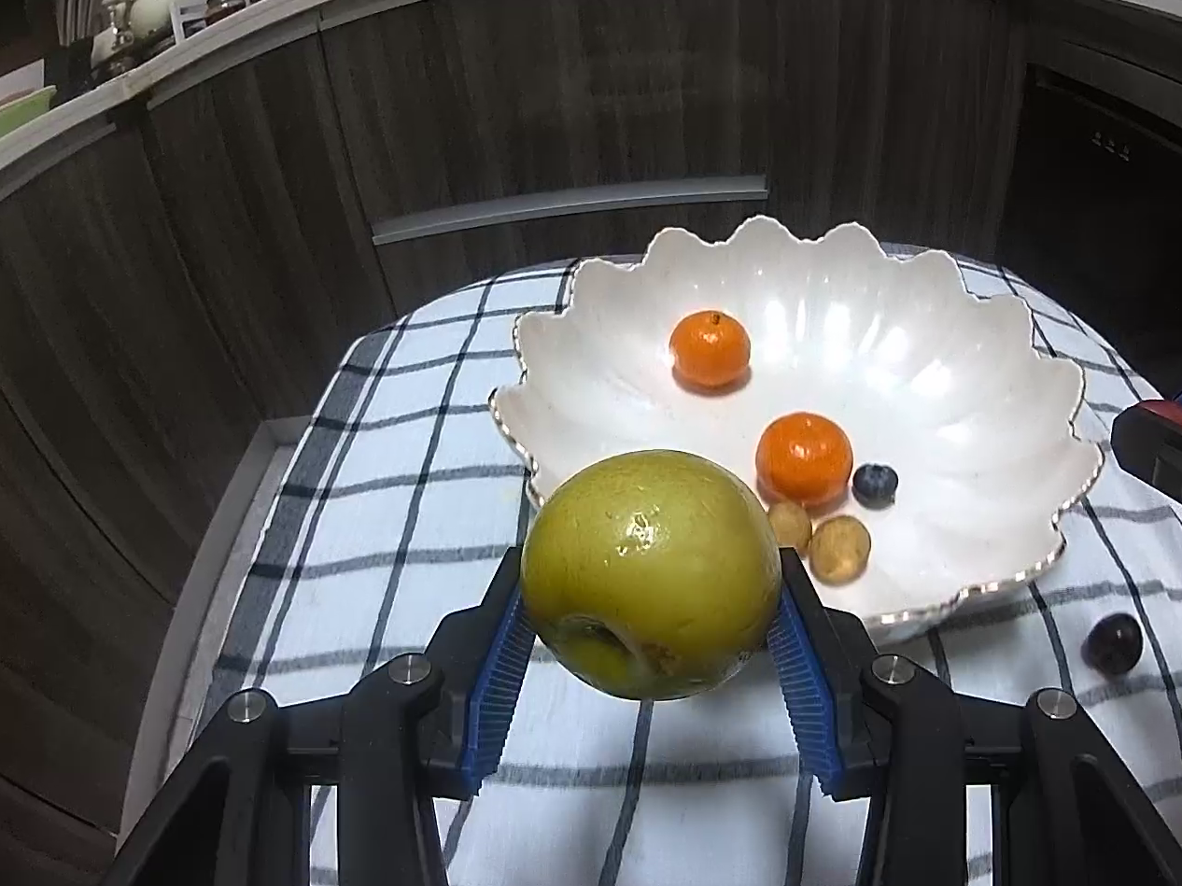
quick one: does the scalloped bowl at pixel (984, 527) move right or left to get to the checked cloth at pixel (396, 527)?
left
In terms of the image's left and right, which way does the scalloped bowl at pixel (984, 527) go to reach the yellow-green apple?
left
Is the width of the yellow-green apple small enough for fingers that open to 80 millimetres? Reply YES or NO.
YES
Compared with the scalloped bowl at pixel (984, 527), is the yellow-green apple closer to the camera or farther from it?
closer
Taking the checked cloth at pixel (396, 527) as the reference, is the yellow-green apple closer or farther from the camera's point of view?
closer
